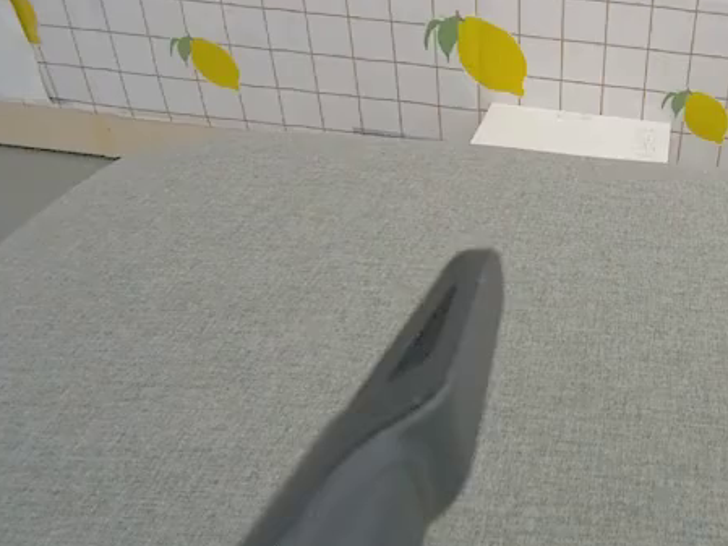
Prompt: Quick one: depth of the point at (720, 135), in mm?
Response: ~874 mm

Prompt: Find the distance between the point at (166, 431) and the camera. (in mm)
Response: ~301 mm

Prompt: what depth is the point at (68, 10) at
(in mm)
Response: ~1088 mm

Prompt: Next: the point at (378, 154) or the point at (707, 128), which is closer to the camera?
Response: the point at (378, 154)

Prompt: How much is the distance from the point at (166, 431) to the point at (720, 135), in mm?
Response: ~774 mm

